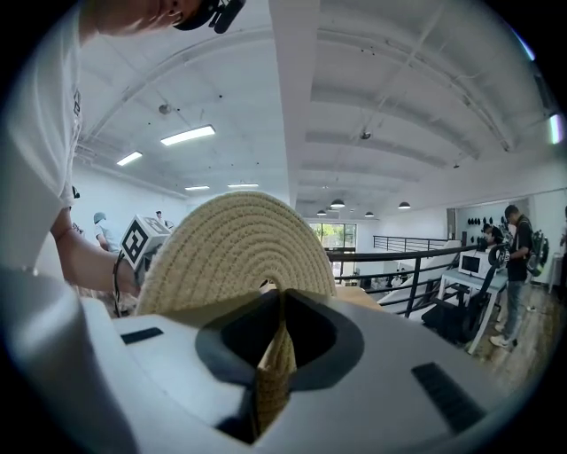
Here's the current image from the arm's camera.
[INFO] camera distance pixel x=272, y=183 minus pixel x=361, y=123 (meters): 3.56
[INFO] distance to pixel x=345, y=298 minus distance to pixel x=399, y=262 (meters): -5.89
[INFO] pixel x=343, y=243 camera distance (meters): 7.37
